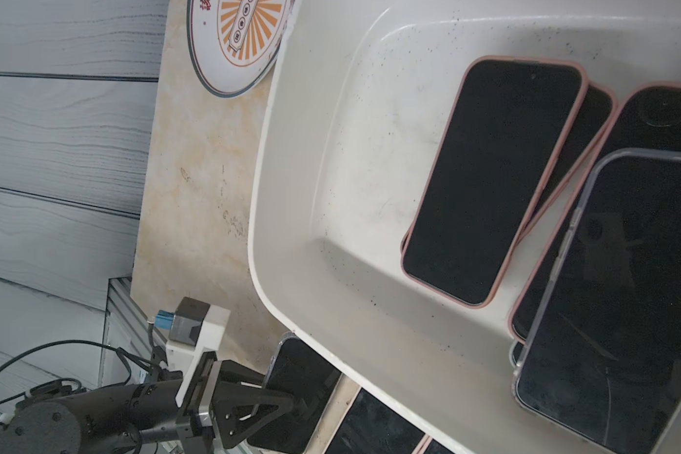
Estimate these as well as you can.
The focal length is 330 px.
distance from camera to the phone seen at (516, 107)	20.0 cm
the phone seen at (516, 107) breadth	7.0 cm
